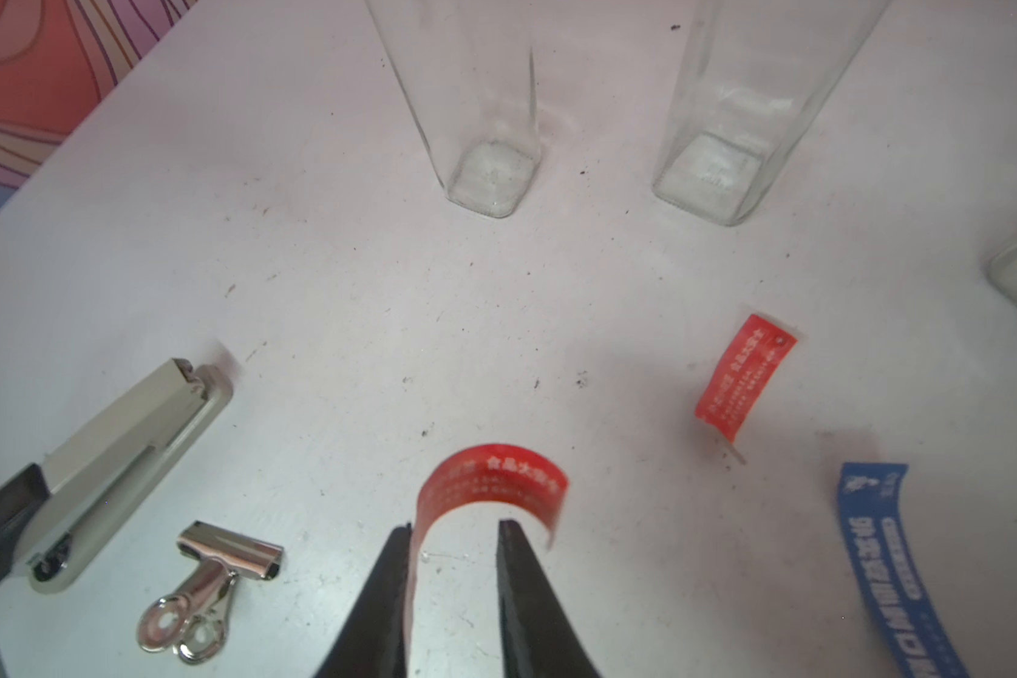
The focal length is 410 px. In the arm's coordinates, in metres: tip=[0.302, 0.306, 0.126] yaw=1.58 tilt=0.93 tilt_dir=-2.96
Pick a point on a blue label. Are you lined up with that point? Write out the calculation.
Blue label: pixel (887, 567)
Going straight down, the gripper lands at: (516, 533)
Offset right in the image ≈ 0.145 m
Offset up in the image ≈ -0.010 m
Image right, in the arm's axes = (cos(yaw), sin(yaw)) = (cos(1.58), sin(1.58)) = (-0.009, 1.000)
Image up, in the arm's axes = (-sin(yaw), cos(yaw)) = (-1.000, -0.009)
Move = offset right × image right + offset up × image up = 0.145 × (-0.009, 1.000) + (-0.010) × (-1.000, -0.009) = (0.009, 0.145) m
New position = tip + move = (0.302, 0.306) + (0.009, 0.145) = (0.311, 0.451) m
Length of the move = √(0.009² + 0.145²) = 0.145 m
Lined up (within 0.02 m)? 0.145 ≥ 0.02, so no
